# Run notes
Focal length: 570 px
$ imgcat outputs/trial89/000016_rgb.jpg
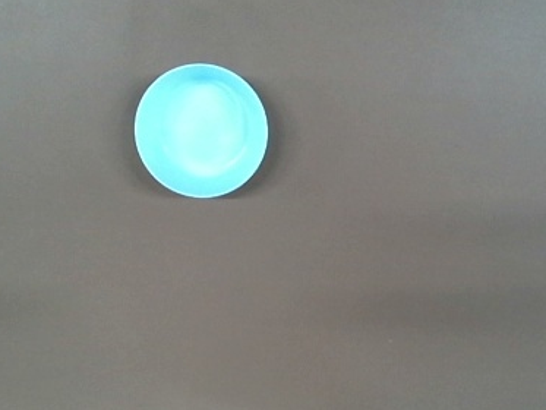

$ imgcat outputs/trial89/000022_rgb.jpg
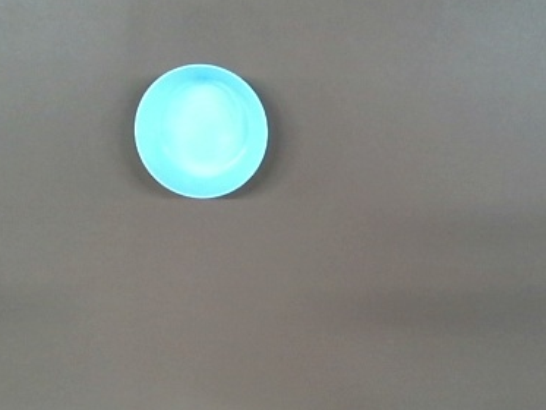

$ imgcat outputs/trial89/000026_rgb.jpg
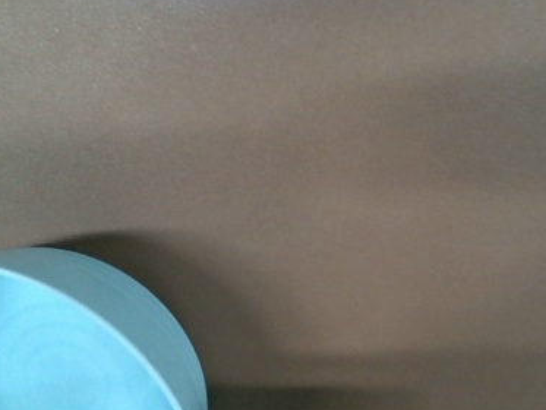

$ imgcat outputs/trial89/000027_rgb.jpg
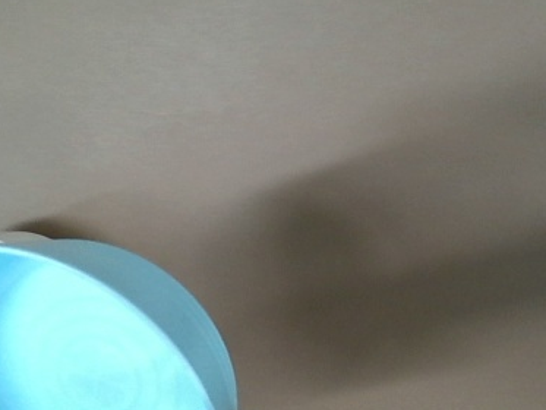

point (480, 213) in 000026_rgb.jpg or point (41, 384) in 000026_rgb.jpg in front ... point (480, 213) in 000026_rgb.jpg
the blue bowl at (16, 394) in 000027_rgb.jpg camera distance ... 7.5 inches
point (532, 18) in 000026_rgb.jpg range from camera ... 5.7 inches
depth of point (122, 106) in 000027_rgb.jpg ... 12.1 inches
